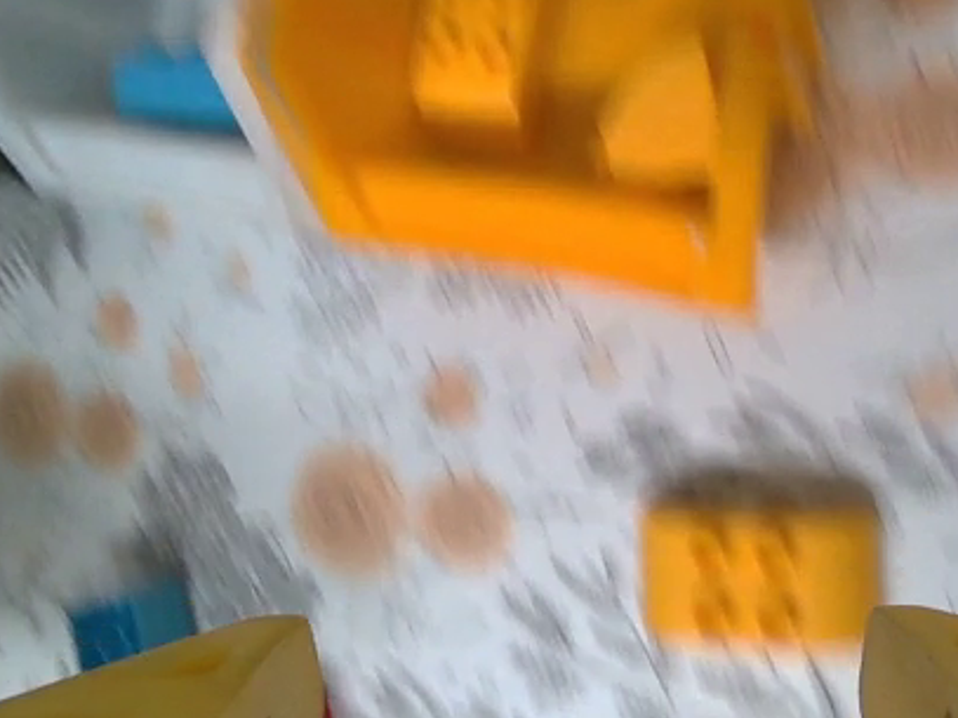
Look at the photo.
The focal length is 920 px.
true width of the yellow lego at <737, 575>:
0.032 m
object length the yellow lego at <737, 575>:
0.059 m
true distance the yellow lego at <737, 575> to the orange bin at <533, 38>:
0.151 m
